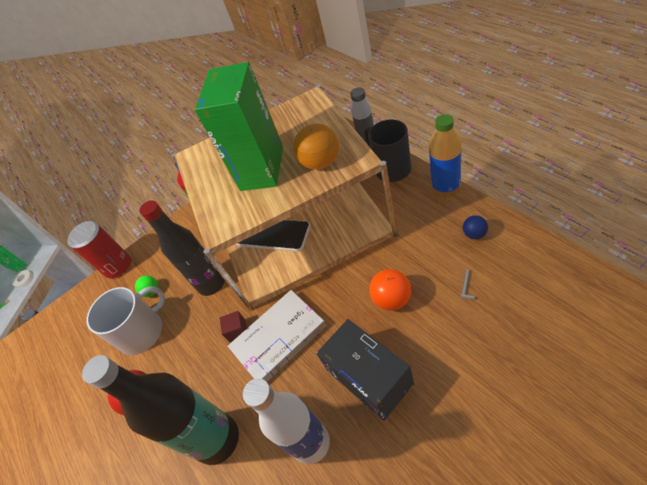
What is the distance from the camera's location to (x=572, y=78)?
84.54 inches

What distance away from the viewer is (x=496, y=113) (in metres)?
2.129

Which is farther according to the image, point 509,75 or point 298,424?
point 509,75

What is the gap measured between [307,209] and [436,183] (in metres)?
0.260

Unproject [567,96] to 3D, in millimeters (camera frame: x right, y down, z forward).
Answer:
(1132, -678, 2087)

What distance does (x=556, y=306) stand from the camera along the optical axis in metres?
0.700

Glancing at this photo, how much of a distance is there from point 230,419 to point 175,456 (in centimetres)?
10.9

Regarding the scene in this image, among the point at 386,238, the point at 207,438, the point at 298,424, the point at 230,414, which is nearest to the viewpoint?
the point at 298,424

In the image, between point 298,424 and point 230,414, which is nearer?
point 298,424

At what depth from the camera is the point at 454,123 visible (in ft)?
7.074

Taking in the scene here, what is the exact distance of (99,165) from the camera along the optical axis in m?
2.644

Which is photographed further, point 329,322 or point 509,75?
point 509,75

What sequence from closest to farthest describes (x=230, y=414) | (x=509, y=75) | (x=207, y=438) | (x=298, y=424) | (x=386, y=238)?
(x=298, y=424)
(x=207, y=438)
(x=230, y=414)
(x=386, y=238)
(x=509, y=75)

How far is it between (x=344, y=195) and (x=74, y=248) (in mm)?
536

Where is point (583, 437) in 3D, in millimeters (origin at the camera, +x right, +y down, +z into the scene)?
(341, 256, 590)

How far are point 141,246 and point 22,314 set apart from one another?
150.5cm

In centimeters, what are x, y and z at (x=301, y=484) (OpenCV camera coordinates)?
(-3.1, 34.3, 63.6)

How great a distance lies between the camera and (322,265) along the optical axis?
0.831 metres

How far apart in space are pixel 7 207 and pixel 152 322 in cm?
117.6

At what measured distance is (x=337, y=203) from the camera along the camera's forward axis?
91.4 centimetres

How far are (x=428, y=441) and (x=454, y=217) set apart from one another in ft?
1.320

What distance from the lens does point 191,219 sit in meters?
1.008

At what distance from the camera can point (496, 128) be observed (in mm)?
2074
